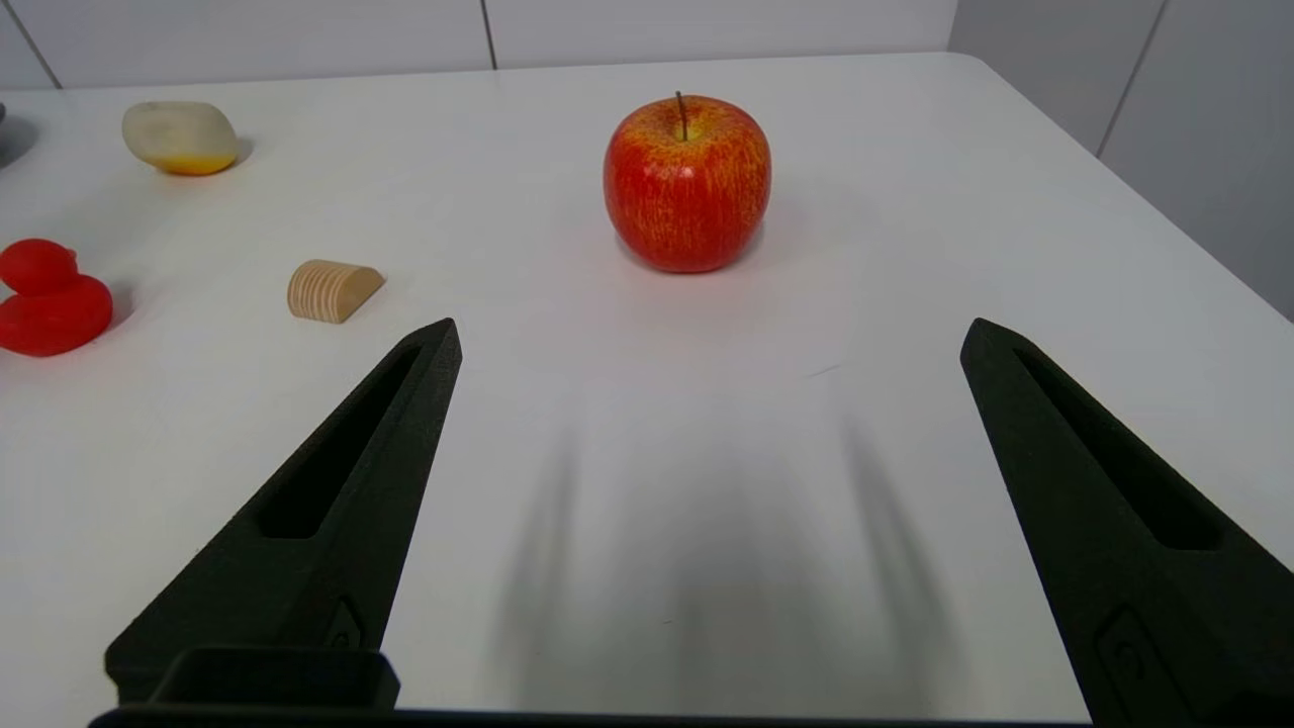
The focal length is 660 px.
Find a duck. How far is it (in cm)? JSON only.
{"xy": [51, 297], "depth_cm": 29.1}
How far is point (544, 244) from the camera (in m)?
0.349
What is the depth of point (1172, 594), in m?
0.072
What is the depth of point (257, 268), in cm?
34.4
